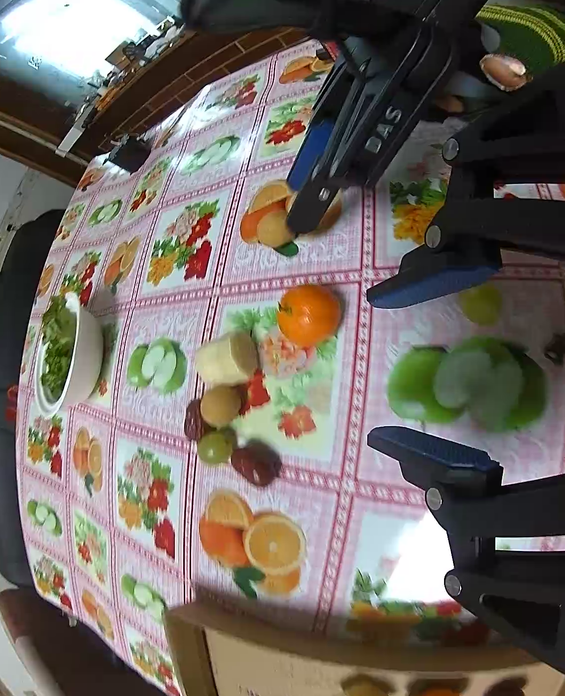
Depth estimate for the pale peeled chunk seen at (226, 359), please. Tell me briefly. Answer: About 18.5 centimeters.
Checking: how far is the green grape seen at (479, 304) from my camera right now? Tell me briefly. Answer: Maybe 13.8 centimeters.
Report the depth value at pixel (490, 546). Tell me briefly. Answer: I'd estimate 5.6 centimeters.
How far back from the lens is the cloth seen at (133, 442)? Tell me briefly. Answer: Around 25.6 centimeters.
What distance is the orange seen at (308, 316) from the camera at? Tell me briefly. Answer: The camera is 16.1 centimeters from the orange seen at (308, 316).
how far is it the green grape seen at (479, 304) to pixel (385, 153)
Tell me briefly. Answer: It comes to 9.1 centimeters.
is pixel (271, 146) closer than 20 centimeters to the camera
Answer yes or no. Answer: No.
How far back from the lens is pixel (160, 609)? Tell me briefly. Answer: Maybe 20.4 centimeters.
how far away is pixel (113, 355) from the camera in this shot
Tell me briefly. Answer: Its depth is about 30.2 centimeters.
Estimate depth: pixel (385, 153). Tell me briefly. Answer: Depth: 10.1 centimeters.
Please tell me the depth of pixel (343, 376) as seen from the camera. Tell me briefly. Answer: I'd say 17.2 centimeters.
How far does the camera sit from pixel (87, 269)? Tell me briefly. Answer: That's 39.4 centimeters.
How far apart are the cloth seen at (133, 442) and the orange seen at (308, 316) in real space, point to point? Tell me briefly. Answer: Around 20.8 centimeters.
